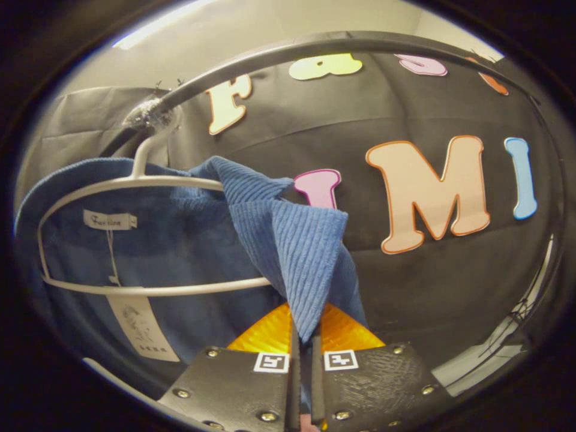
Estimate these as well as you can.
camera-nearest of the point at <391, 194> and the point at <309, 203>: point at <391, 194>
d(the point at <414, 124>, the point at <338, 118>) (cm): 19.9
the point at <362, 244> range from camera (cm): 44.6
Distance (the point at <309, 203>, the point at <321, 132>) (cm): 20.9
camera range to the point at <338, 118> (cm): 41.7
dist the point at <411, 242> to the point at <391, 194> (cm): 14.7
